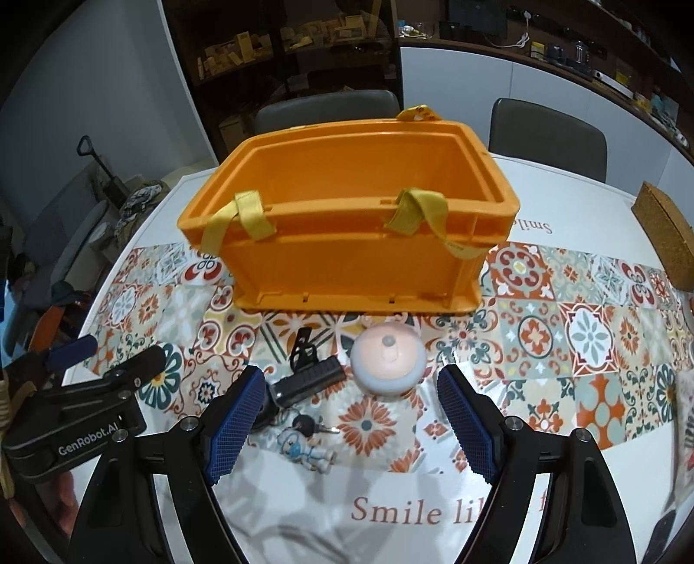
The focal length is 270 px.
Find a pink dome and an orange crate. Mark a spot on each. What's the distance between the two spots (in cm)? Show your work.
Pink dome: pixel (387, 360), depth ≈ 22.9 cm
Orange crate: pixel (355, 256), depth ≈ 22.9 cm
Offset in the image plane ≈ 9.5 cm
Depth offset = 22.9 − 22.9 = 0.0 cm
Distance = √(offset in the image plane² + depth offset²) = √(9.5² + 0.0²) = 9.5 cm
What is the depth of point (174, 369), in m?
0.281
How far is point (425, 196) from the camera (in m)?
0.156
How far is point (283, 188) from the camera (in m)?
0.361
